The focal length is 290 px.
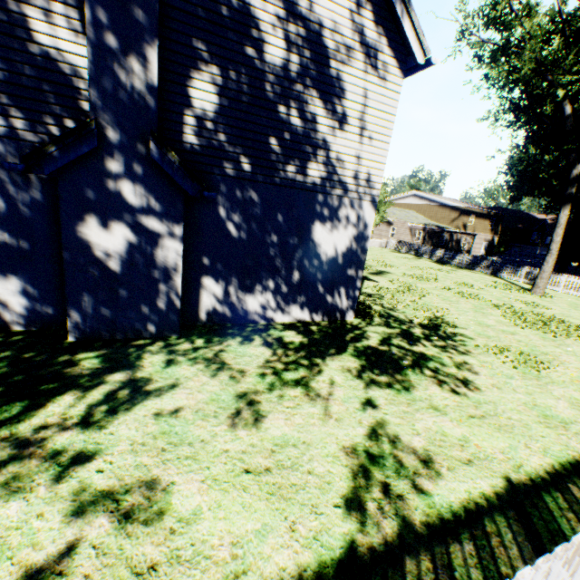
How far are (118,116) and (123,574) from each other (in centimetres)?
604

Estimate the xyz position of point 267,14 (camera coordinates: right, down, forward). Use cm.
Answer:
(-44, -551, 579)

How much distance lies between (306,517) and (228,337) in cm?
421

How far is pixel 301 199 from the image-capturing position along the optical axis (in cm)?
722

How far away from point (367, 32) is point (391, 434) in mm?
8385

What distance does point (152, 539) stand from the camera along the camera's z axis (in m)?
2.62

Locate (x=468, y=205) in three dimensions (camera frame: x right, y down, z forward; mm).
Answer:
(28834, -13651, 46719)

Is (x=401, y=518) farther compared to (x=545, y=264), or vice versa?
(x=545, y=264)

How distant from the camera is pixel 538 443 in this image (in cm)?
461

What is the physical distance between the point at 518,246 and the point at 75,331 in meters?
77.6

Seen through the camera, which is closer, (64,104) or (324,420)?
(324,420)

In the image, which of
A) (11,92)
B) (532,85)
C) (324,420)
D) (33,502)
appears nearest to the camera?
(33,502)

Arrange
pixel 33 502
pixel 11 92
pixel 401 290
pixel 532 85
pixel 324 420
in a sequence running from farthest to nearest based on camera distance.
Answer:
1. pixel 532 85
2. pixel 401 290
3. pixel 11 92
4. pixel 324 420
5. pixel 33 502

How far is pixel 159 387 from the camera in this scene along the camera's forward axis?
4.66 m

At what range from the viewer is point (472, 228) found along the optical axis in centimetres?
4578

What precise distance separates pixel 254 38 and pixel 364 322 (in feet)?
24.5

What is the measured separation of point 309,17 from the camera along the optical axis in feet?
20.0

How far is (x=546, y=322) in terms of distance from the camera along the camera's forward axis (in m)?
11.7

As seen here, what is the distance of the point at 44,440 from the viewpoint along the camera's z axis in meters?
3.45

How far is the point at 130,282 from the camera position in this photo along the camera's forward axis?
18.8 ft

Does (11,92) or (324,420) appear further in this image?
(11,92)

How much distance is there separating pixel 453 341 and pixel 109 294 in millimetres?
8844

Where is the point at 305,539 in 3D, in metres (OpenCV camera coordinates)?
(0.15, 2.41, 2.79)
